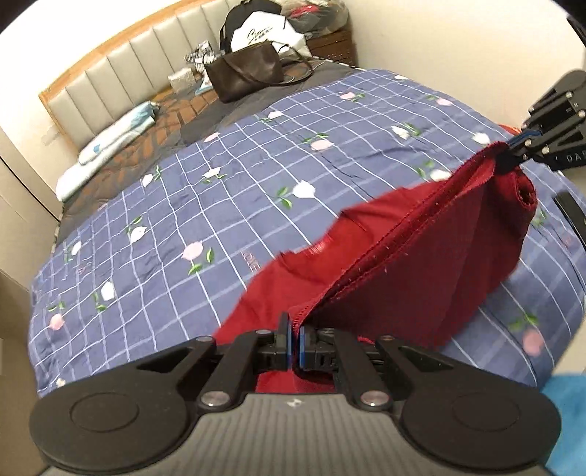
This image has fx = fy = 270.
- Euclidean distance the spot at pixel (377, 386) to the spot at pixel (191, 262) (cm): 51.5
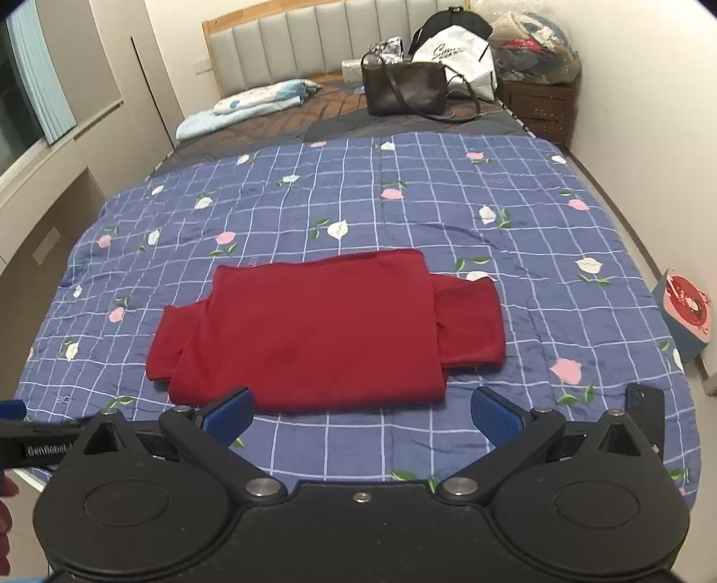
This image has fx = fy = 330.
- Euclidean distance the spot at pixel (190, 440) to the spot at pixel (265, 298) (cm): 49.8
